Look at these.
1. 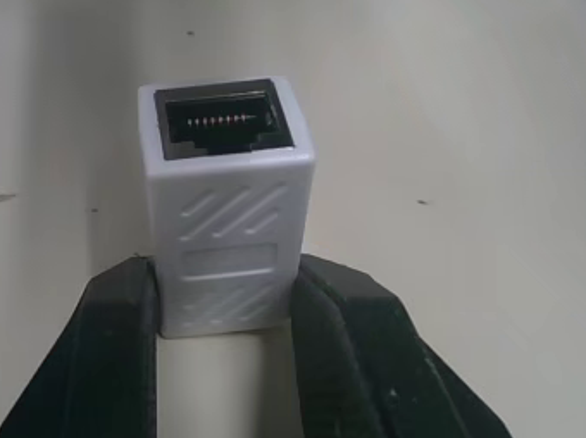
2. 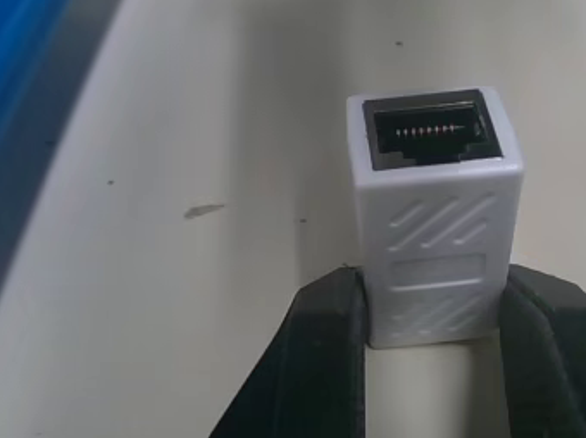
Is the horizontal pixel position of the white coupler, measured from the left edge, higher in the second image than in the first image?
yes
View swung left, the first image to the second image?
yes
